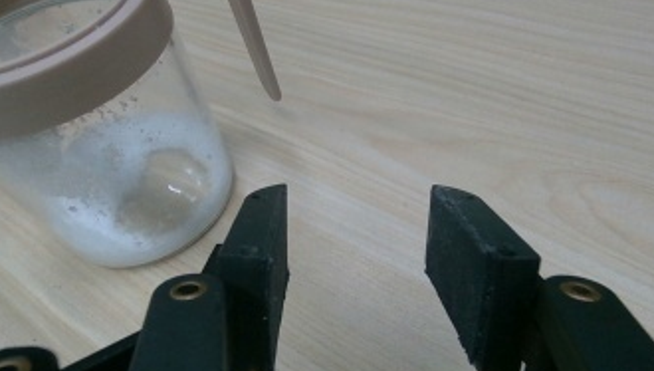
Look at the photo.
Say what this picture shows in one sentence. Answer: A black two-fingered gripper is open above a pale wood-grain surface, with a clear container holding some white powdery material at the upper left.
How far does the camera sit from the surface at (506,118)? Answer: 20.3cm
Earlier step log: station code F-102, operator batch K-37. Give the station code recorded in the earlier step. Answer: Station code F-102
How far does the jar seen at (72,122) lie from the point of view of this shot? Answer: 11.5cm
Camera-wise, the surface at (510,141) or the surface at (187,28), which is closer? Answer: the surface at (510,141)
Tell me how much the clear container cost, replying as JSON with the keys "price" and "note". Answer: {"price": null, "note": "The price can't be told from the photo."}
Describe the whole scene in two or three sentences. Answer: A clear container with a beige-pink rim stands at the upper left on a light wood-grain surface, with white residue or powder inside it. The tip of a thin object in a similar beige-pink colour pokes in from the top edge. Two dark gripper jaws reach in from the bottom, with nothing between them.
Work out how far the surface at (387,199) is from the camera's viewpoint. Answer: 18.2cm
